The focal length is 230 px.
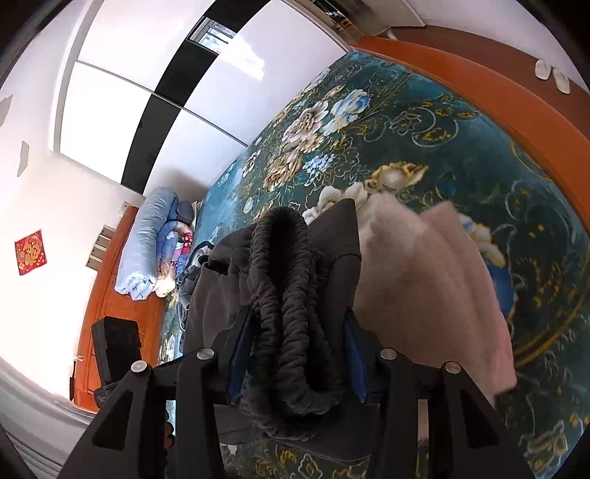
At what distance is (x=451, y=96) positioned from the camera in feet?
0.994

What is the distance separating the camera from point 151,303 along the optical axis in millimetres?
1388

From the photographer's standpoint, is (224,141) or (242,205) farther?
(224,141)

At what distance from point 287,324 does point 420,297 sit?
0.111 meters

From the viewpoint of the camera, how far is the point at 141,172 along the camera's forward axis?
61.51 inches

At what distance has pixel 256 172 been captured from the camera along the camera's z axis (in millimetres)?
961

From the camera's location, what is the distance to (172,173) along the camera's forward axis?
1.595 metres

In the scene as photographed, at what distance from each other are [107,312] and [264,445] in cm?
146.3

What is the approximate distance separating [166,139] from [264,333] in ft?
5.859

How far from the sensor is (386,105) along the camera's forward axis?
0.452m

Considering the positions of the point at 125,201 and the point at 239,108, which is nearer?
the point at 239,108

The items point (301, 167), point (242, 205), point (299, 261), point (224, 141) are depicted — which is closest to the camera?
point (299, 261)

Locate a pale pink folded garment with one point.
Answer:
(435, 287)

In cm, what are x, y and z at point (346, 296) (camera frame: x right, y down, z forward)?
(2.7, 2.2, 11.6)

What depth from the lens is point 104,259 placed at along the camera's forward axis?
1.284 m

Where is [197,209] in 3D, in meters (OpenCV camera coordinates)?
(-0.737, -0.346, 1.590)

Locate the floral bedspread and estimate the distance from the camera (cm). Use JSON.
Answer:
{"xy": [387, 118], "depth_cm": 43.2}

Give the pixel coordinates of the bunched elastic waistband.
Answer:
(288,294)

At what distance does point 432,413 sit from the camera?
0.054 metres

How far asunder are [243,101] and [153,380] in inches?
58.84
